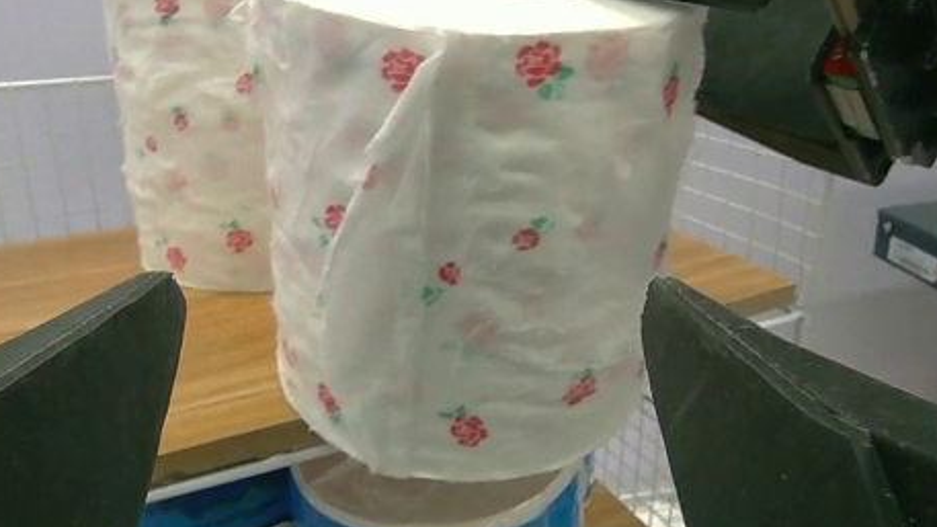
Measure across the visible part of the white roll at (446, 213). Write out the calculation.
Physical size ≈ 9.5 cm
Opposite edges: (275, 213), (669, 213)
Apparent size = 669 − 275 = 394 px
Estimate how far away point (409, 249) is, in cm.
17.1
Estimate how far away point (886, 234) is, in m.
0.667
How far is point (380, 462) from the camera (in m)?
0.195
